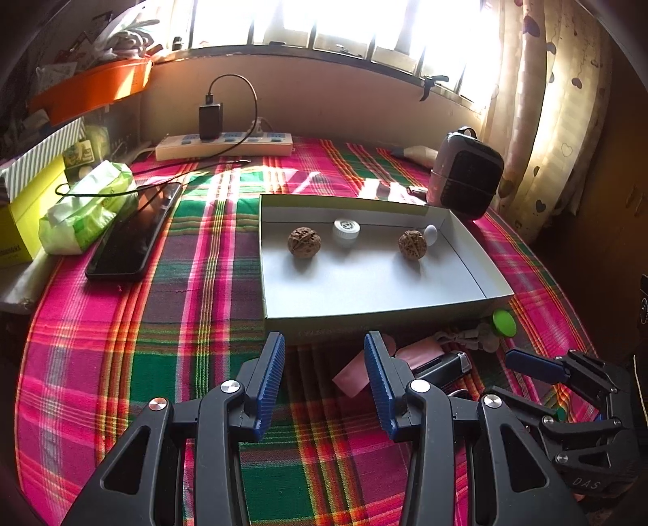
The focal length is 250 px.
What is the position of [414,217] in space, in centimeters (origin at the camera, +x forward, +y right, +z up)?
(29.1, 11.2, 7.2)

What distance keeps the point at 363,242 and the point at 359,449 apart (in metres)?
0.198

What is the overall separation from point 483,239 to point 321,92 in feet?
1.516

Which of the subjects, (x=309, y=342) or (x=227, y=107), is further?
(x=227, y=107)

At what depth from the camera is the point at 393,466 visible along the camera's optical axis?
0.393 ft

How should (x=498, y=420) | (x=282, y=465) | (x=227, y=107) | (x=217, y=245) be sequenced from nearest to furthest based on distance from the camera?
(x=498, y=420), (x=282, y=465), (x=217, y=245), (x=227, y=107)

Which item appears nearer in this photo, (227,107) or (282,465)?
(282,465)

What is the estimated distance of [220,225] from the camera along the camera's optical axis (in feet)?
0.794

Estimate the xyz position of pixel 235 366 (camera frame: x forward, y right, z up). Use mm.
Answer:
(151, -59, -61)

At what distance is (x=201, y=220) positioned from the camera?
24.4cm

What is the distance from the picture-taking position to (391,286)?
0.225m

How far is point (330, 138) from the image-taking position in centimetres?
54.3

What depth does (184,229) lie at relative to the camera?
0.756 ft

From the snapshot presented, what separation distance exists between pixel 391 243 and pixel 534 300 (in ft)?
0.787

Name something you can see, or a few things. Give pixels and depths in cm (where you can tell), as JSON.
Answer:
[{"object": "power strip", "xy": [225, 146], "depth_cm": 36.0}, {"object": "small heater", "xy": [466, 178], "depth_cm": 30.7}, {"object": "small white ball", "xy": [430, 235], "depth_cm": 26.9}, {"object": "black phone", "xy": [130, 243], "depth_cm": 19.3}, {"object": "plaid tablecloth", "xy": [182, 324], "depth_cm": 16.3}, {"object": "green tissue pack", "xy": [87, 206]}]

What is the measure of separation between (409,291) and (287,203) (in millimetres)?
148

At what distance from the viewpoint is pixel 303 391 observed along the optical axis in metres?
0.149

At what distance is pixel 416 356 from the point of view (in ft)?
0.512
